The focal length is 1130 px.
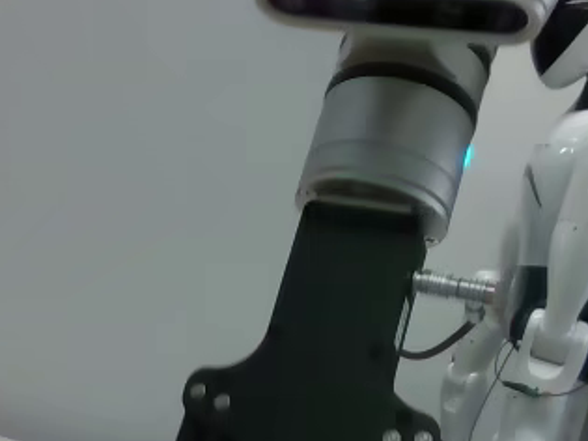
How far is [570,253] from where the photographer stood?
188.1 cm

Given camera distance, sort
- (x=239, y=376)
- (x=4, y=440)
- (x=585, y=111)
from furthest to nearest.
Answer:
(x=585, y=111), (x=4, y=440), (x=239, y=376)

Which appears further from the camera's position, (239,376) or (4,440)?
(4,440)

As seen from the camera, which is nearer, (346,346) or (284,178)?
(346,346)

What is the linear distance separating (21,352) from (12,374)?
0.77 inches

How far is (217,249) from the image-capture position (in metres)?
0.846

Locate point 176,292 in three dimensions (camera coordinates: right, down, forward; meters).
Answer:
(-0.088, 0.054, 0.850)

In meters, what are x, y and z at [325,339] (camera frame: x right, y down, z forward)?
(0.011, 0.041, 0.397)

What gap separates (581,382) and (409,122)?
1667 millimetres

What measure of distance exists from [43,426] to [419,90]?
547 mm

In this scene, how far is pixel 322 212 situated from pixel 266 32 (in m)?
0.447

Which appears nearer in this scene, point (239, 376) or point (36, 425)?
point (239, 376)

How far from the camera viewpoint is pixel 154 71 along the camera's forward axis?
2.777 ft

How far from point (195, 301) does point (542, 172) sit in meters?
1.299

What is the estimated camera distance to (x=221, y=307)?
847 mm

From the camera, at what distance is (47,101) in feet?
2.799

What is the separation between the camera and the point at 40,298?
85.8cm

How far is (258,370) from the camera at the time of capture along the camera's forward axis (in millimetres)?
396

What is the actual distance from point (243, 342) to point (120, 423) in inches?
4.54

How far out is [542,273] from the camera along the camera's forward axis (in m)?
2.004

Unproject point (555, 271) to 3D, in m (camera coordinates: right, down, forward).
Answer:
(0.417, 0.085, 1.893)

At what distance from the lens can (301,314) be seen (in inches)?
15.78

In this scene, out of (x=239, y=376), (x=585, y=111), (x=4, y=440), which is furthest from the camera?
(x=585, y=111)
